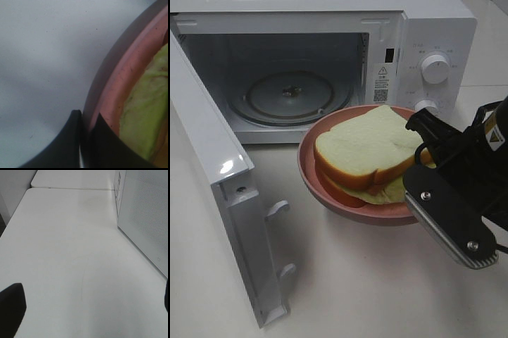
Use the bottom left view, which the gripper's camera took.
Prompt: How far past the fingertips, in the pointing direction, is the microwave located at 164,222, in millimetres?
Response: Close to 251 mm.

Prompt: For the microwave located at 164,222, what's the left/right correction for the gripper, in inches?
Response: Looks like 6.0 in to the right.

